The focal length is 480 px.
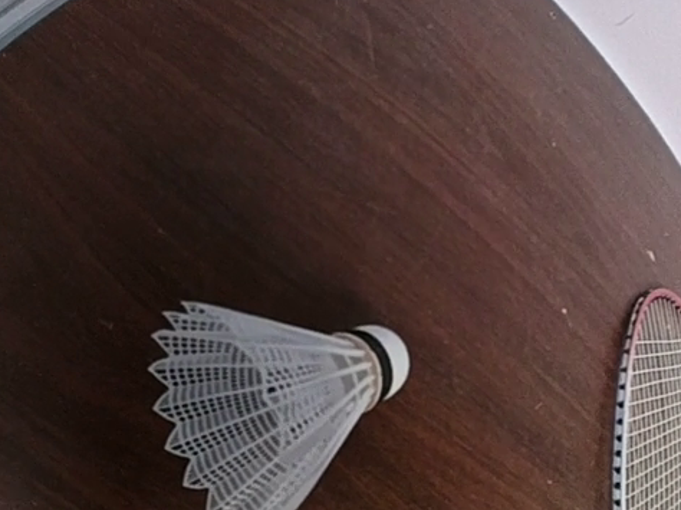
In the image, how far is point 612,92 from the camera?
0.371m

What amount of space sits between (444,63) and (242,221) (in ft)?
0.519

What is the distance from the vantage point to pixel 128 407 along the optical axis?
13.2cm

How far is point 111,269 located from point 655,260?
1.191ft

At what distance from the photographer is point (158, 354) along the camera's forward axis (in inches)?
5.58

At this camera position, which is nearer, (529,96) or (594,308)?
(594,308)

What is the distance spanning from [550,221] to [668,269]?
0.543 feet

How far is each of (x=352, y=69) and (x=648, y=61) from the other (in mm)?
361

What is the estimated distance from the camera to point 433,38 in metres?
0.256

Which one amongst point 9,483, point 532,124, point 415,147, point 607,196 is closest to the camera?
point 9,483

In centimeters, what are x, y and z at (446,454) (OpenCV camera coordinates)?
(4.3, 8.0, 18.1)

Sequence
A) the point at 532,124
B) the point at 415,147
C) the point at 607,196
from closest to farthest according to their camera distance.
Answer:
1. the point at 415,147
2. the point at 532,124
3. the point at 607,196

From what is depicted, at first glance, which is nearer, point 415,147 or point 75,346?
point 75,346

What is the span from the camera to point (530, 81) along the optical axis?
296 mm

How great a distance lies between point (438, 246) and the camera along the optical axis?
209mm

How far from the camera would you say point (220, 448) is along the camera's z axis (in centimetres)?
13.9

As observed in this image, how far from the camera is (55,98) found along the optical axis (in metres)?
0.147

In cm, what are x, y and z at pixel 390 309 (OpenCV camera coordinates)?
(1.9, 2.1, 18.8)

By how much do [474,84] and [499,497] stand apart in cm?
21.8

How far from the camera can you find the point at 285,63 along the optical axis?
0.654 feet

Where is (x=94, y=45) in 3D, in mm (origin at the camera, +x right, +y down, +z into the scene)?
(-94, -84, 160)

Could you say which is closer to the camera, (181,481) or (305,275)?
(181,481)

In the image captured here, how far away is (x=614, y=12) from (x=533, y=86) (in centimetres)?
19.3
